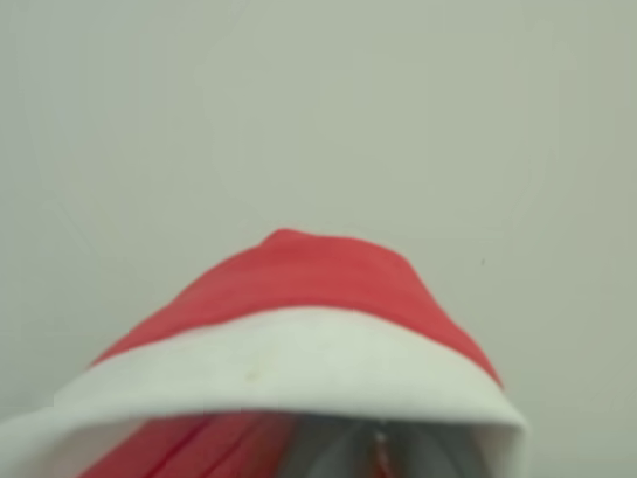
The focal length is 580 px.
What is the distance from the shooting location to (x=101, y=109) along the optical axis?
50.5 centimetres

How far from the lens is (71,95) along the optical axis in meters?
0.500

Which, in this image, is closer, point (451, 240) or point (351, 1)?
point (351, 1)

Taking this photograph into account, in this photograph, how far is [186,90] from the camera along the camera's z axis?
0.504m

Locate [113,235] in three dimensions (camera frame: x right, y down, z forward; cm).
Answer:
(-18.6, -0.2, 54.3)

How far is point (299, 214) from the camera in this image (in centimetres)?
54.6

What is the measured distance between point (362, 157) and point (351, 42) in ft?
0.313

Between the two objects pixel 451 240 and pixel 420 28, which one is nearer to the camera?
pixel 420 28

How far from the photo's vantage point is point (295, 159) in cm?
52.8

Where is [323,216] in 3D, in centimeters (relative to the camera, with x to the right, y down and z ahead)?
(0.6, -2.0, 54.7)

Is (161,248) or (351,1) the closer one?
(351,1)

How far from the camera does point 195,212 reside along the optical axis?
540 mm

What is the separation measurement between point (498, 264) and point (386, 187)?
0.141 m

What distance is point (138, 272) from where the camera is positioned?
0.556 m

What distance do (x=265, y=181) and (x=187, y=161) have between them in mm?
70

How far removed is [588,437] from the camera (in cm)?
63.7

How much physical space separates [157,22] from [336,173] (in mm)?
189

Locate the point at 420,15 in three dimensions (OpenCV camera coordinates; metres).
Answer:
(0.085, -0.184, 0.495)

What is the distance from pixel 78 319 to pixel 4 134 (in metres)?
0.178

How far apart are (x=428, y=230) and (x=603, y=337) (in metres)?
0.237

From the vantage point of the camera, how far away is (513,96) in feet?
1.709
